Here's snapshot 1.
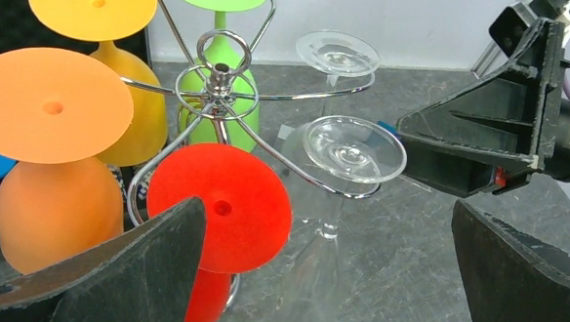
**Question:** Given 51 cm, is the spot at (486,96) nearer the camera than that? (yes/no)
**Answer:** yes

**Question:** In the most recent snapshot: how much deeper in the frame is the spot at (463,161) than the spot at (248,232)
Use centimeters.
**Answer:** 8.1

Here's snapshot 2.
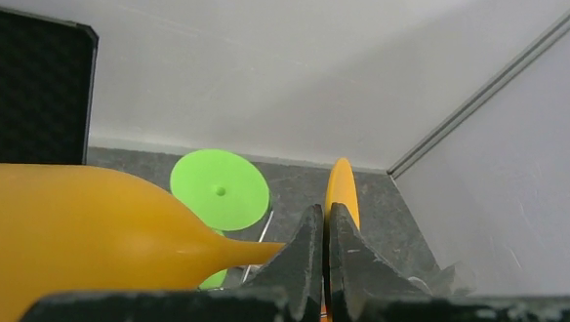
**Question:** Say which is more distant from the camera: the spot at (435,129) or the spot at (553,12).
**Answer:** spot at (435,129)

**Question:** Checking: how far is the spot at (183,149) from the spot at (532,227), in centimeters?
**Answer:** 75.8

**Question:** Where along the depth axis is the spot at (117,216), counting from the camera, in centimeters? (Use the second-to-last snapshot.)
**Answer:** 32.5

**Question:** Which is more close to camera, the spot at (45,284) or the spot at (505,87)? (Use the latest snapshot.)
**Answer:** spot at (45,284)

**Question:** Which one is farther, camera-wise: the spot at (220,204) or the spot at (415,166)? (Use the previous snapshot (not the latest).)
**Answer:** spot at (415,166)

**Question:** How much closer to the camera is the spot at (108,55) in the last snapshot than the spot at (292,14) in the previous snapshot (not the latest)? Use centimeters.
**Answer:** 18.3

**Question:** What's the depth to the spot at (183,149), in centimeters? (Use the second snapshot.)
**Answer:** 80.3

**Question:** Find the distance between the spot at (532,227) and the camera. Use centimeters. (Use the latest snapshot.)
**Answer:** 87.8

